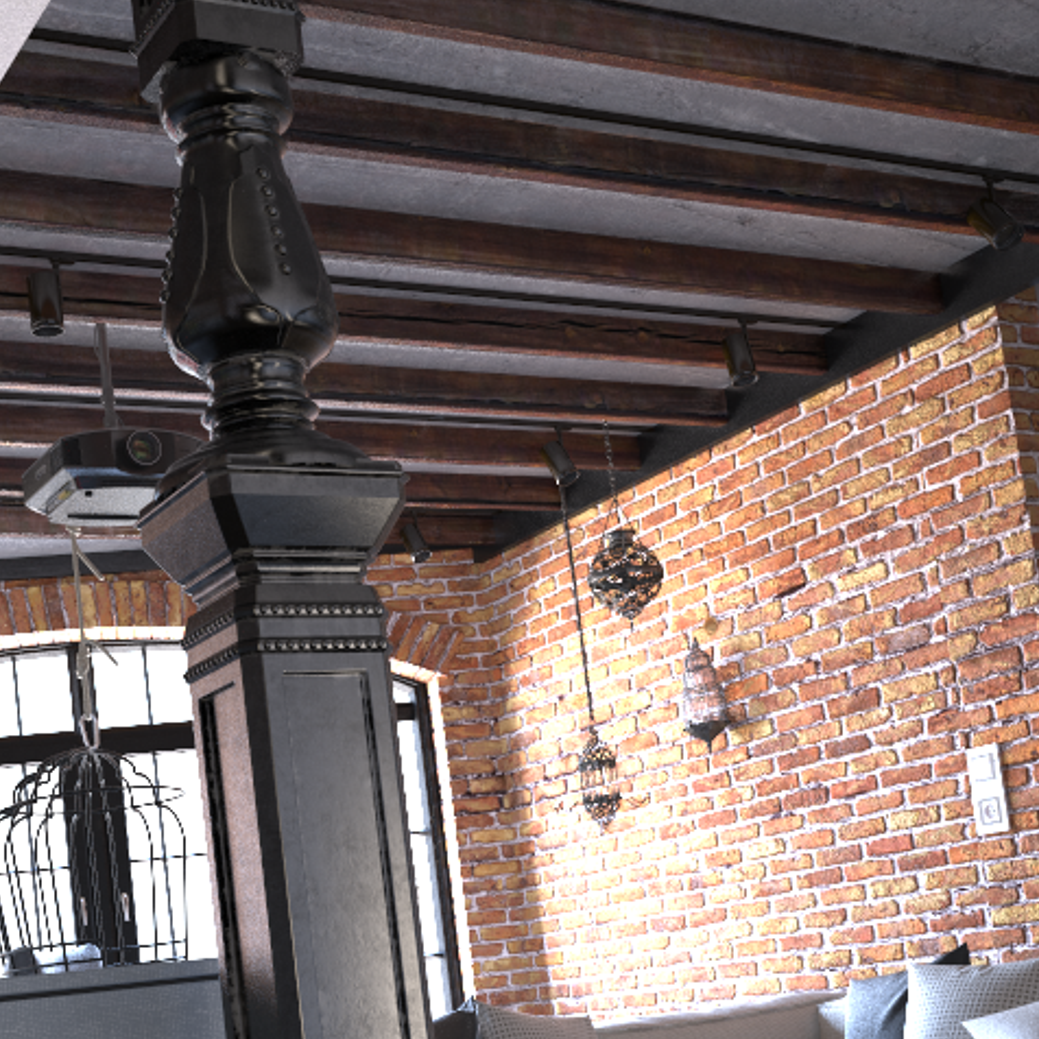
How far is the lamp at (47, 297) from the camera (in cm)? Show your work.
Opposite edges: (43, 268), (49, 337)
True span ≈ 17.3 cm
Span in pixels = √((49 - 43)² + (337 - 268)²) = 69 px
Focal length ≈ 1940 px
Depth = focal length × true span / span in pixels = 1940 × 17.3 / 69 = 486.4 cm
